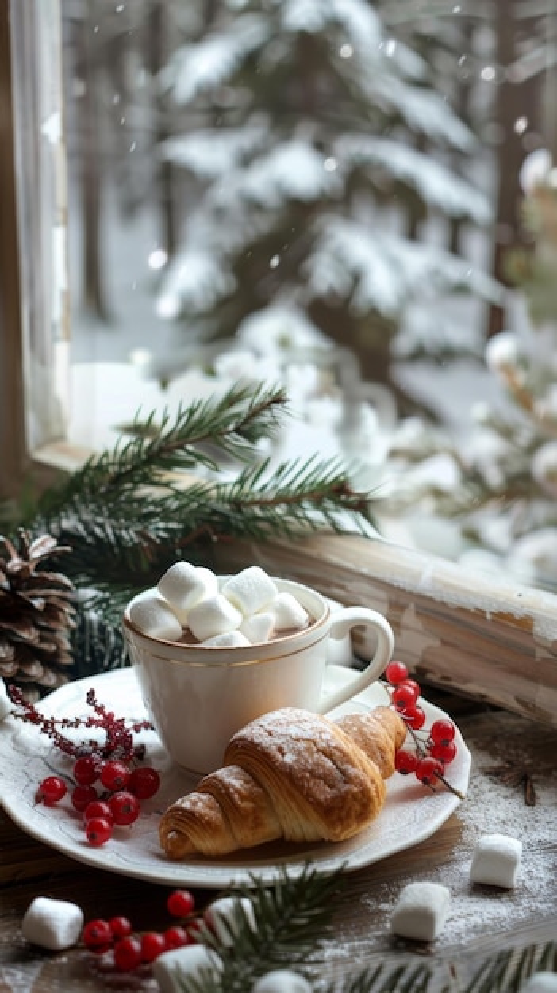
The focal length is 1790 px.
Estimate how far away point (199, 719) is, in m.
0.826
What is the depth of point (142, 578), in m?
1.033
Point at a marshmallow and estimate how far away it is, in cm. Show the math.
Position in the image: (53, 923)
Edges: (23, 920), (81, 927)
Span in pixels = √((81 − 23)² + (927 − 920)²) = 58 px
Actual span ≈ 2.4 cm
Distance = focal length × actual span / span in pixels = 1790 × 2.4 / 58 = 74.1 cm
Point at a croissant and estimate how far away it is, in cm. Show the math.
Position in the image: (289, 784)
Edges: (159, 835), (403, 736)
Span in pixels = √((403 − 159)² + (835 − 736)²) = 263 px
Actual span ≈ 11.4 cm
Distance = focal length × actual span / span in pixels = 1790 × 11.4 / 263 = 77.6 cm
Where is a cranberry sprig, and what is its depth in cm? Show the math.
Position in the image: (96, 766)
Edges: (16, 687), (132, 822)
Span in pixels = √((132 − 16)² + (822 − 687)²) = 178 px
Actual span ≈ 8.2 cm
Distance = focal length × actual span / span in pixels = 1790 × 8.2 / 178 = 82.5 cm
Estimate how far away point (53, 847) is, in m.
0.795
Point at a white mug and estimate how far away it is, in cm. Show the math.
Position in the image: (246, 678)
Edges: (148, 706), (392, 633)
Span in pixels = √((392 − 148)² + (706 − 633)²) = 255 px
Actual span ≈ 11.8 cm
Distance = focal length × actual span / span in pixels = 1790 × 11.8 / 255 = 82.8 cm
